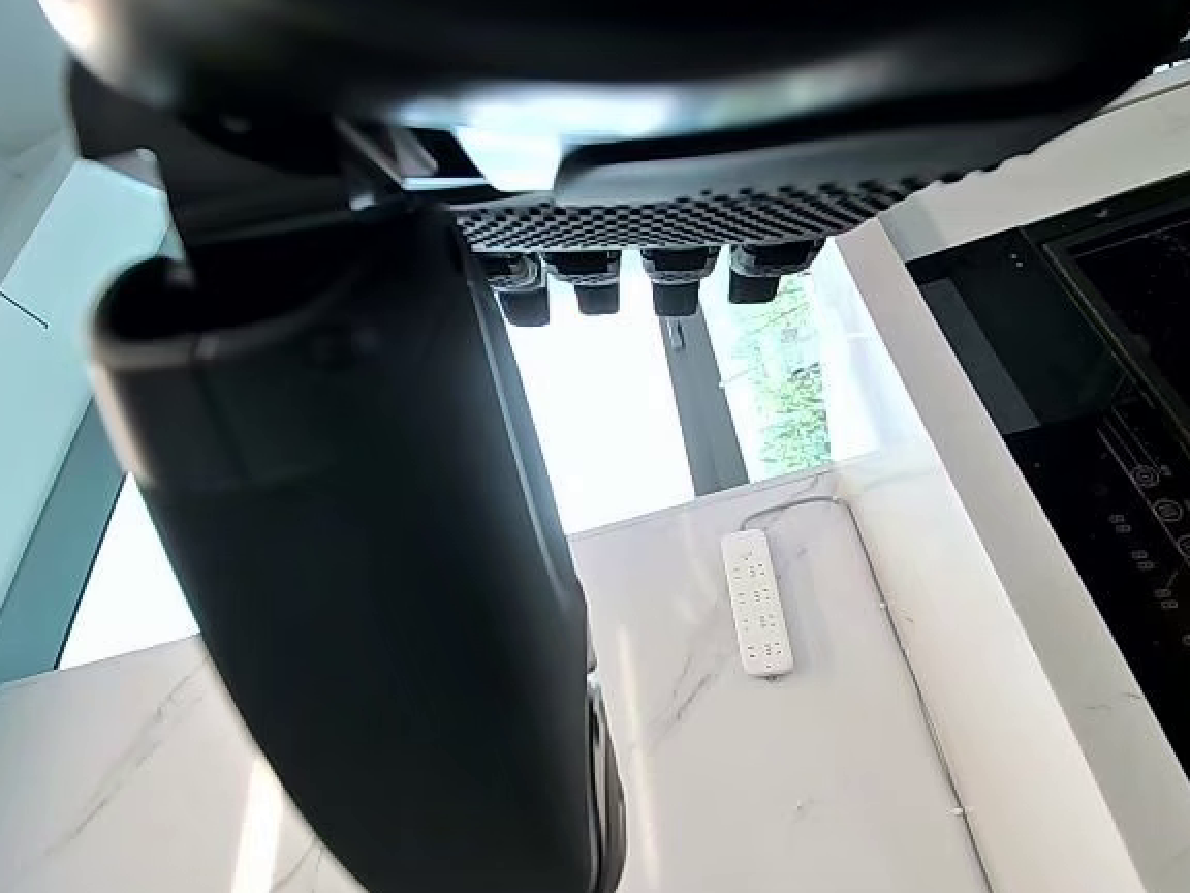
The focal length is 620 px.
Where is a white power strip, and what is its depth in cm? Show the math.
Position in the image: (759, 600)
Edges: (741, 530), (770, 676)
Size in the image = √((770 − 741)² + (676 − 530)²) = 149 px
Physical size ≈ 22.1 cm
Distance from the camera = focal length × physical size / size in the image = 620 × 22.1 / 149 = 92.0 cm
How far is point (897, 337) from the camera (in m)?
0.456
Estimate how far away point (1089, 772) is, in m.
0.296
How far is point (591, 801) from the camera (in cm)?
7.4
